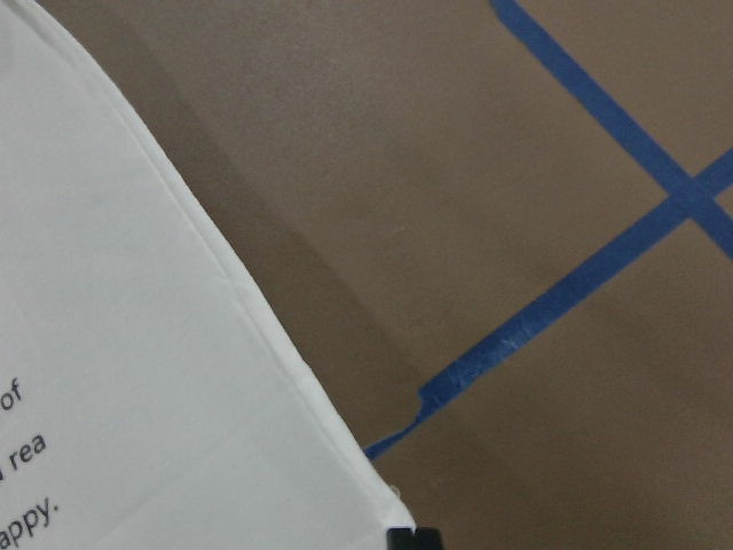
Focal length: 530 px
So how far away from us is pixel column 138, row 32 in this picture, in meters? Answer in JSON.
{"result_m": 0.240}

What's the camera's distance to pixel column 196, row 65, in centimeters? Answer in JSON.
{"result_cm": 23.2}

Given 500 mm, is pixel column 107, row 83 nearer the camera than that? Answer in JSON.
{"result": true}

